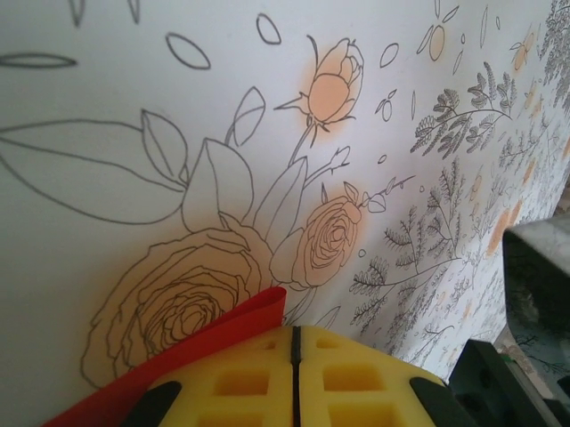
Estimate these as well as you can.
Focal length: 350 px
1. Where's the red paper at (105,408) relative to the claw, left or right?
Left, no doubt.
